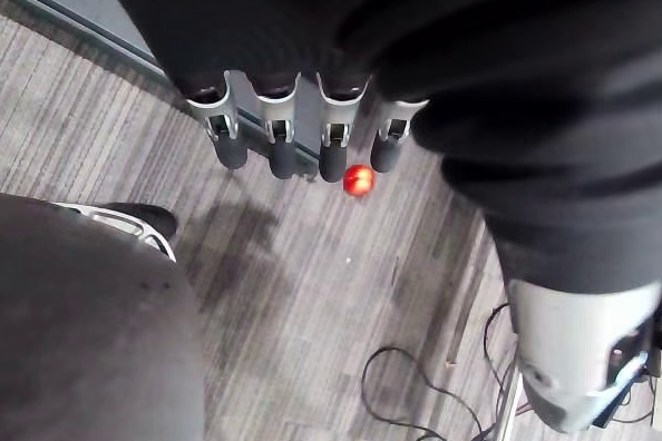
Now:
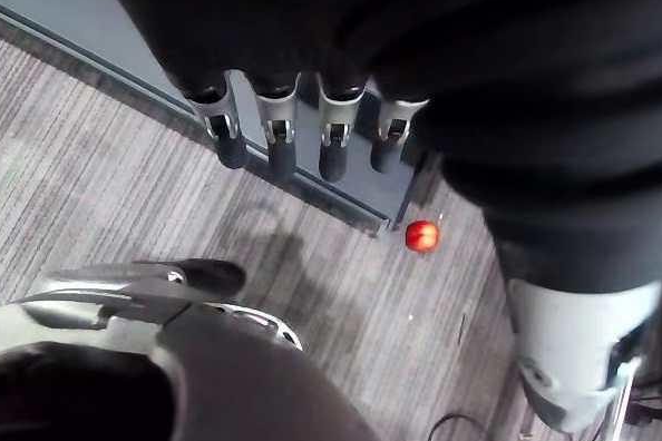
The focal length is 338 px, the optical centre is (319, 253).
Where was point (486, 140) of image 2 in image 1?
on the gripper
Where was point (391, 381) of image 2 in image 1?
[330, 320]
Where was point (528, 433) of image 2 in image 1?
[453, 361]
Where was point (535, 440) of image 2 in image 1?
[459, 367]
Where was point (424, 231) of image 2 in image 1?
[359, 174]
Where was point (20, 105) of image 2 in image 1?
out of view
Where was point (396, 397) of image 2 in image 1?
[334, 334]
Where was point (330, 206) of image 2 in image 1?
[266, 149]
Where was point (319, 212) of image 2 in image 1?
[254, 154]
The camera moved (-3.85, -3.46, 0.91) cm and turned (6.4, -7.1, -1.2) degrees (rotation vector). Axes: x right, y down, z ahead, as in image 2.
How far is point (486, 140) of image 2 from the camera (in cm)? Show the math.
Match in image 1: it moves with the camera, so can't triangulate
Depth: about 6.2 cm
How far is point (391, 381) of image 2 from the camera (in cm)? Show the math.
Match in image 1: (330, 320)
Lens distortion: small
With the camera's turn undone = (330, 320) rotated by (-6.4, 7.1, 1.2) degrees = (371, 362)
Shift in x = 371 - 391 = -20 px
Pixels from centre = 371 - 319 = 52 px
Depth = (focal length * move right - pixels from centre * move ahead) / shift = (338 * (-3.85) - 52 * 0.91) / (-20) = (-1301.3 - 47.32) / (-20) = -1348.62 / (-20) = 67.4 cm
